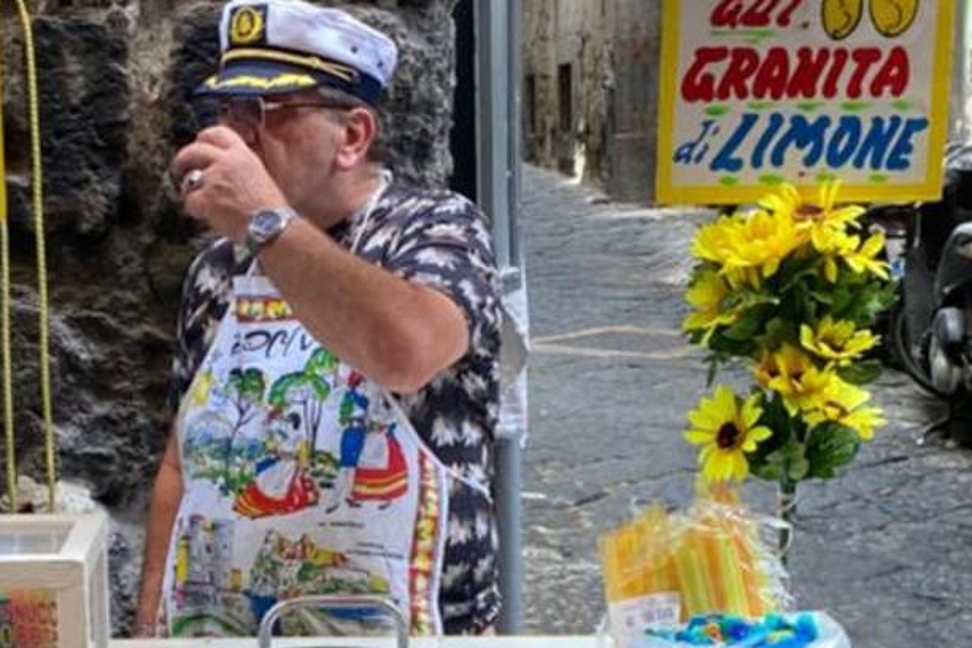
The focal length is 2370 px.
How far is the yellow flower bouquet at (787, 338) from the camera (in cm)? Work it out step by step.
Edges: (816, 189), (781, 525)
Physical size ≈ 35.9 cm
Size in the image = sqrt((816 - 781)^2 + (525 - 189)^2) = 338 px
Distance from the camera = focal length * physical size / size in the image = 2370 * 35.9 / 338 = 251.7 cm
